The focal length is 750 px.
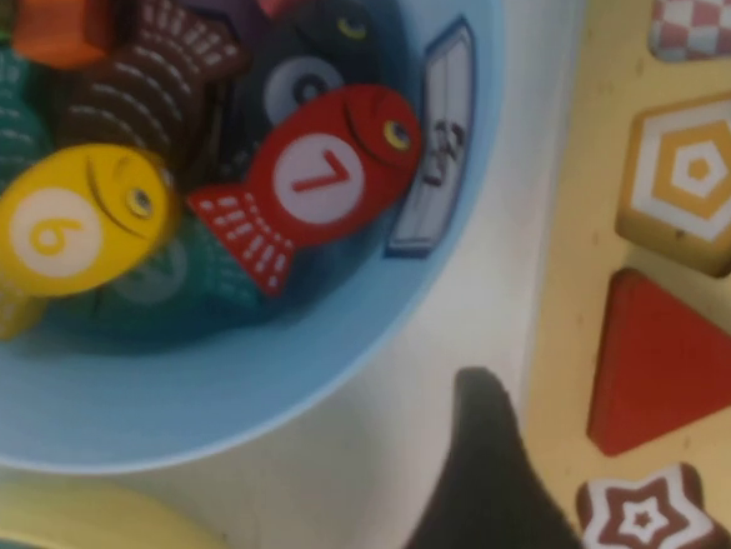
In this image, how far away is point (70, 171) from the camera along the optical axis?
0.128 metres

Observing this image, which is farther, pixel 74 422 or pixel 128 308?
pixel 128 308

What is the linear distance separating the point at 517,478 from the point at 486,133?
1.98 inches

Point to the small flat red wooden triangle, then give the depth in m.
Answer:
[669, 367], 0.154 m

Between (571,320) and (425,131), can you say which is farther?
(571,320)

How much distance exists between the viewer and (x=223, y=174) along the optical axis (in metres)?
0.140

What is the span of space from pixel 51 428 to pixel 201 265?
0.128 feet

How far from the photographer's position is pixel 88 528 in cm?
12.5

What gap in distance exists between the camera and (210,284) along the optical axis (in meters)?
0.143

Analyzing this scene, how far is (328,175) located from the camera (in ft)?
0.423

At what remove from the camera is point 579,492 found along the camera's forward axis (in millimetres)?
164

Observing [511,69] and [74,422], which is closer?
[74,422]

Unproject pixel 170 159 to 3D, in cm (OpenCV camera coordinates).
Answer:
(-3.6, -2.1, 13.9)

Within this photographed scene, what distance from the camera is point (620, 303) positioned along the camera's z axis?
0.153 meters

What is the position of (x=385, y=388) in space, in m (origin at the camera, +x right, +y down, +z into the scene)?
(0.004, 0.025, 0.164)

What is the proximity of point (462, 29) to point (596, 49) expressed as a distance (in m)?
0.046

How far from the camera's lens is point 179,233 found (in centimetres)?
14.2

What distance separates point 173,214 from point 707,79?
0.106 meters
